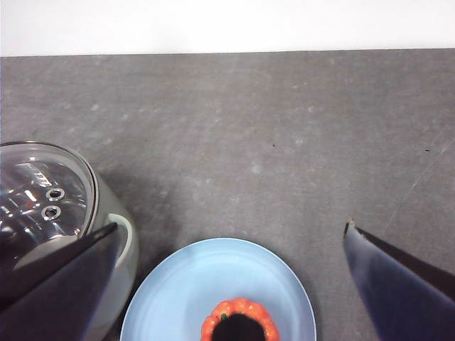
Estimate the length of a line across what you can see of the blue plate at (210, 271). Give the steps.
Real span: about 18.2 cm
Edge pixels: (138, 289), (303, 289)
Span in pixels = 303 - 138 = 165 px
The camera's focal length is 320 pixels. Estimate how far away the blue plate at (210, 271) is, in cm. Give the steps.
Depth = focal length * real span / span in pixels = 320 * 18.2 / 165 = 35.3 cm
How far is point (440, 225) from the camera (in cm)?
39.2
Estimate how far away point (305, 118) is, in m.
0.55
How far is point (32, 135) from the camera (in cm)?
60.5
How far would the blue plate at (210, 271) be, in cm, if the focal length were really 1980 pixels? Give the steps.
Depth = focal length * real span / span in pixels = 1980 * 18.2 / 165 = 218.4 cm
